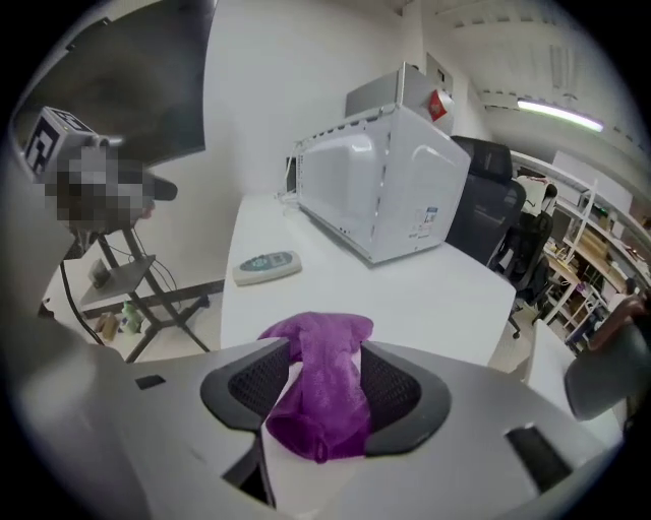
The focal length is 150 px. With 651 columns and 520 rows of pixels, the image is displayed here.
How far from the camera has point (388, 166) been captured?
0.595 feet

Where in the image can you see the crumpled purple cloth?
(326,407)

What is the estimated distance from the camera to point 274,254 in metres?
0.27

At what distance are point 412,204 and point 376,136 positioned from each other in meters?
0.12

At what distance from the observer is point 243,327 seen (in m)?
0.17

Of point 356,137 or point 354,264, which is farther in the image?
point 354,264

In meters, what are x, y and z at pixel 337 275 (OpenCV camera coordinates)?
(0.019, 0.024, 0.266)

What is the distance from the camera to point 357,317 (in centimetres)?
17.3

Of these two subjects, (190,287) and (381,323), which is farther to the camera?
(190,287)

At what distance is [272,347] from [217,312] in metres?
1.30

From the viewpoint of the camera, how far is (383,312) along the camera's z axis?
20.3 cm

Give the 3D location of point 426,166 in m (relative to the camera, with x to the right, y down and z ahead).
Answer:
(0.160, -0.154, 0.197)

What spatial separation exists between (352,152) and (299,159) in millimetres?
351

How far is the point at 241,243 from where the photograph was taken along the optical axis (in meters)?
0.35

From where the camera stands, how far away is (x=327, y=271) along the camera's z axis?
0.899ft

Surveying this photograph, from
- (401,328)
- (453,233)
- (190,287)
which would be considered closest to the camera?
(401,328)

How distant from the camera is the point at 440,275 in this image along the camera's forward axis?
0.28 meters

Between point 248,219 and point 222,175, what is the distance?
0.61 metres
